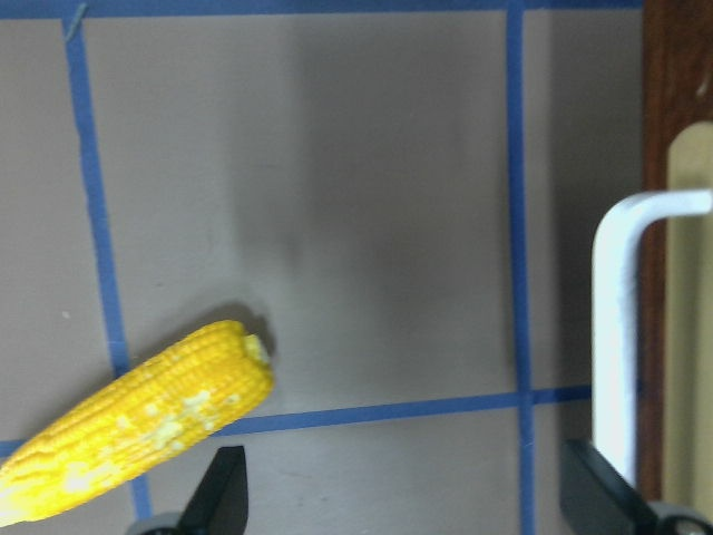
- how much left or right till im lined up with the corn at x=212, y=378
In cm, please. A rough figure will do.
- Probably 9 centimeters to the left.
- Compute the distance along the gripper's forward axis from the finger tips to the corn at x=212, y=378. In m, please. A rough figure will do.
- Approx. 0.10 meters.
